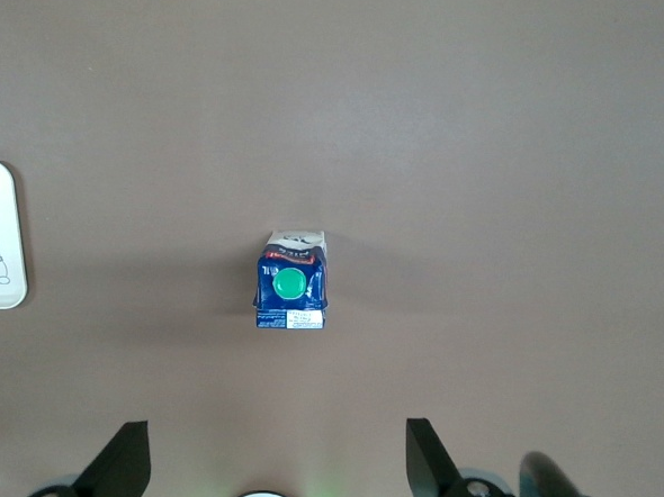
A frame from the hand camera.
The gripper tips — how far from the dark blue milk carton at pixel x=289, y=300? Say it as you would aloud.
twenty-seven centimetres
